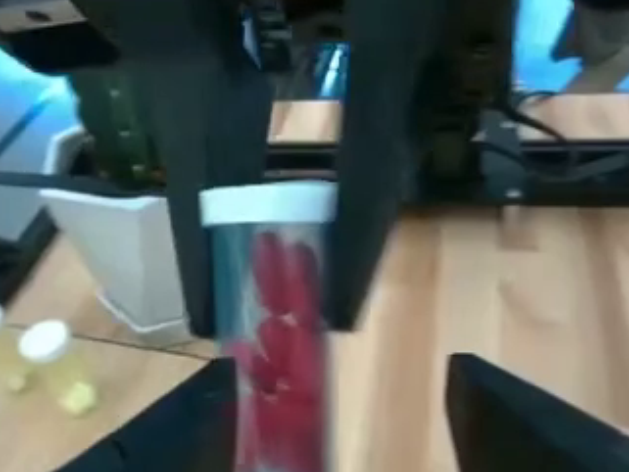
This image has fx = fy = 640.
I'd like to know how much farther the spot at (4, 89) is than the spot at (67, 212) from where the camera is. (Unit: mm)
2508 millimeters
What's the length of the vector from the spot at (240, 378) to the spot at (4, 89)? (Unit: mm)
3215 millimeters
So how far away from us is the spot at (240, 378) in this picture? (Unit: mm)
118 millimeters
Between the spot at (322, 132) and the spot at (486, 161), what's closest to the camera?
the spot at (486, 161)
Compare the depth of the spot at (432, 206) and the spot at (204, 279); which is closer to the camera?
the spot at (204, 279)
